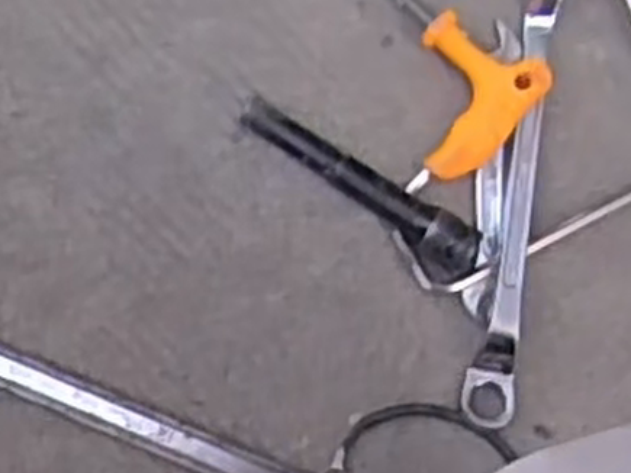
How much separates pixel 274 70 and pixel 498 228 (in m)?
0.126

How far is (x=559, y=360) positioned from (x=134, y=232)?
0.673 ft

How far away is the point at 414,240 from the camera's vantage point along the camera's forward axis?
0.522 m

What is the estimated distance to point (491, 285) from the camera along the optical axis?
1.735ft

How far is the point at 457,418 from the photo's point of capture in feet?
1.737

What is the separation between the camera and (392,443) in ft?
1.739

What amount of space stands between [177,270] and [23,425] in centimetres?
9.8

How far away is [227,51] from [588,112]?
0.171 metres

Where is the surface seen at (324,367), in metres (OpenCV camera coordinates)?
(0.004, 0.061, 0.530)

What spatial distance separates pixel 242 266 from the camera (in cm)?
52.9

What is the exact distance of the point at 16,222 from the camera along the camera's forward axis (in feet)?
1.706

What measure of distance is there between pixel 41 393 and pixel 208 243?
10.1 cm

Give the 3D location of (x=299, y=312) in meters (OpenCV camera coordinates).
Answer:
(-0.007, 0.035, 0.531)

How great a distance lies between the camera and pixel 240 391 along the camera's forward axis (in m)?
0.526

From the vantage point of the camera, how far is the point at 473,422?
52.8 cm

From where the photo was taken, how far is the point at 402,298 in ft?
1.756

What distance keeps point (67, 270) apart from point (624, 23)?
0.283 m

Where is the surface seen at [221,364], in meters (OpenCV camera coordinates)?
(-0.043, 0.059, 0.526)
